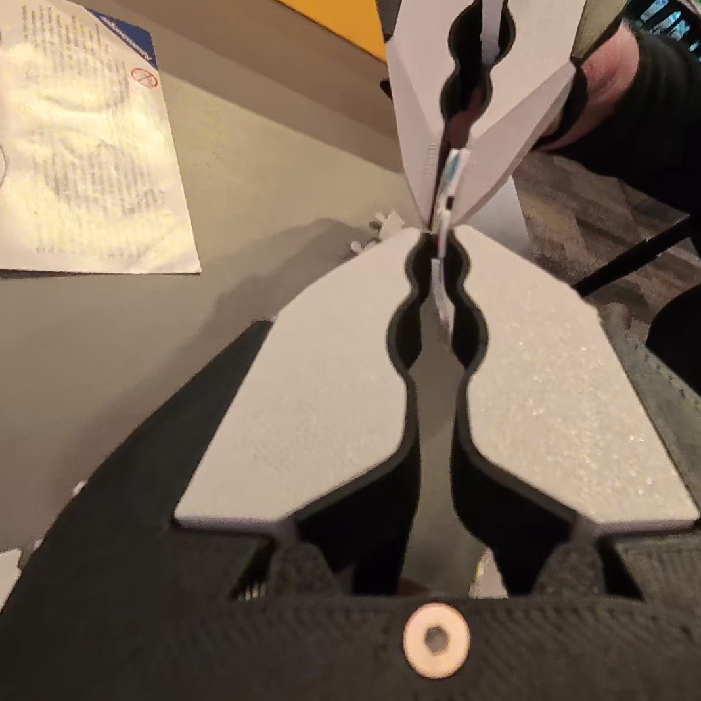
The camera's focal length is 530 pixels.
What depth would a depth sensor at the camera report for the spot at column 252, row 506, in centimetres? Just the number.
7.1

Compute the depth of the spot at column 363, row 370 in camera coordinates. Answer in centimetres. Just the number.
8.6

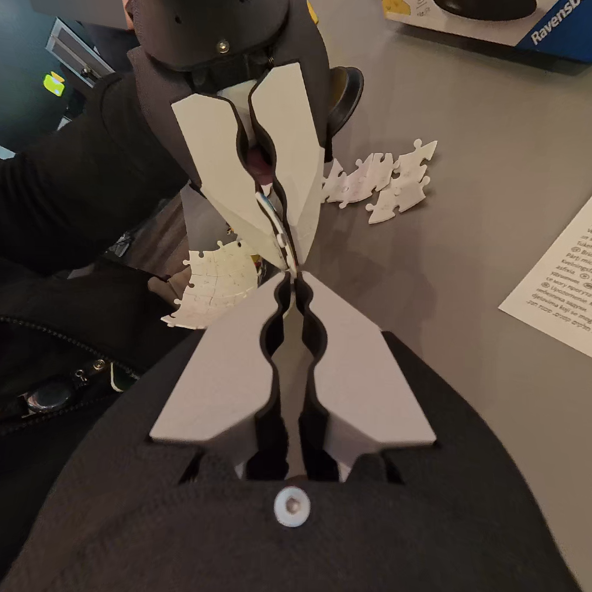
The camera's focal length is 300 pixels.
What depth would a depth sensor at the camera report for the spot at column 67, row 94, in centimetres? Just the number.
288.0

Compute the depth of the spot at column 321, row 6 in camera coordinates. Answer in centimetres. Just the number.
39.4

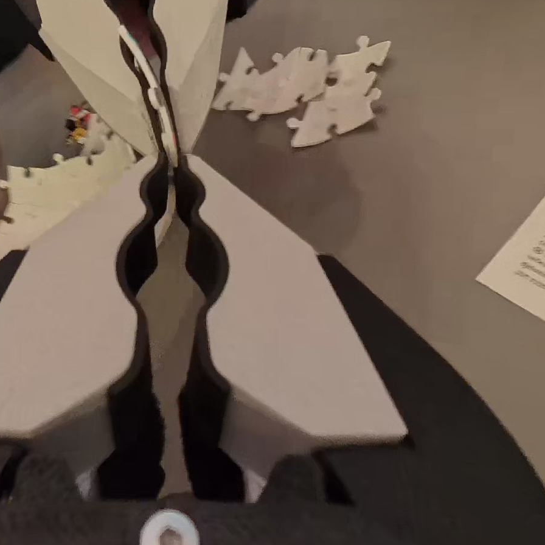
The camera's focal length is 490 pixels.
What depth would a depth sensor at the camera report for the spot at column 340, row 256, in centimetres? Just the number.
22.2

Compute the depth of the spot at column 379, row 314 in camera coordinates. Answer in centimetres. Just the number.
9.0

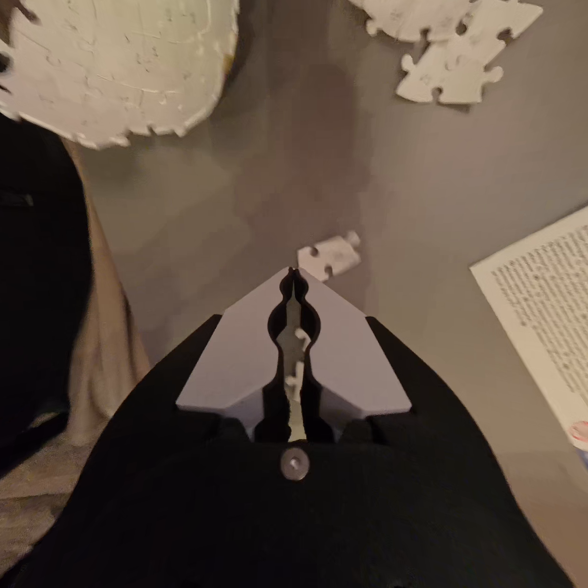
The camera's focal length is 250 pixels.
What depth would a depth sensor at the camera report for the spot at column 353, row 70, in centimetres? Just the number.
13.5

Compute the depth of the spot at column 141, row 149 in camera coordinates. Answer in centimetres. Just the number.
16.3

